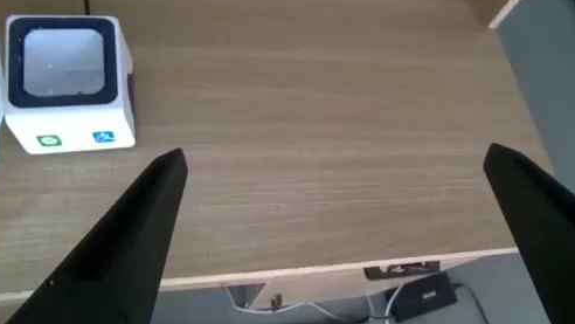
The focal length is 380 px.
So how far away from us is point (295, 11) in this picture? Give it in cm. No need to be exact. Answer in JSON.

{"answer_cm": 53}

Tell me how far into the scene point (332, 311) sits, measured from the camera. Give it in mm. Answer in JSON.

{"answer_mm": 1046}

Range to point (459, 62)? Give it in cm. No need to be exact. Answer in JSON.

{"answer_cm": 55}

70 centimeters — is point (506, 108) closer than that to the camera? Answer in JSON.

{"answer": true}

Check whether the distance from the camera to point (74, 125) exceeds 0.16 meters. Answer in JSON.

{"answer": true}

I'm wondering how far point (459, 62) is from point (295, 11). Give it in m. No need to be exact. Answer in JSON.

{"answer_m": 0.25}

